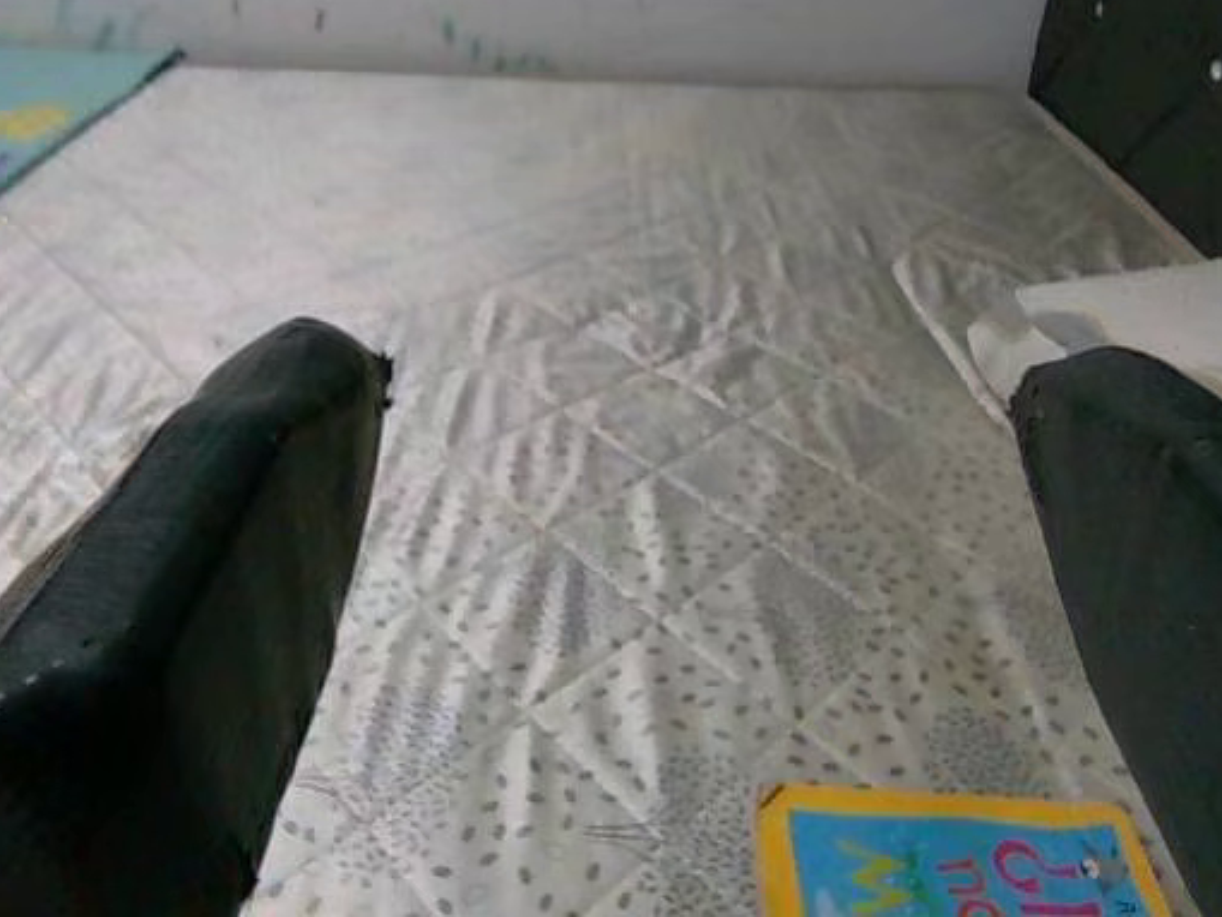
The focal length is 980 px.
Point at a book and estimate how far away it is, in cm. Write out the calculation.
Position in the image: (961, 858)
Opposite edges: (757, 849), (1146, 849)
Span in the image = 1146 - 757 = 389 px
Actual span ≈ 18.8 cm
Depth = focal length * actual span / span in the image = 980 * 18.8 / 389 = 47.4 cm
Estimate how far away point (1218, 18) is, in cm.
98.3
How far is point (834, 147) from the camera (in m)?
1.22
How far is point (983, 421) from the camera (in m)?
0.76
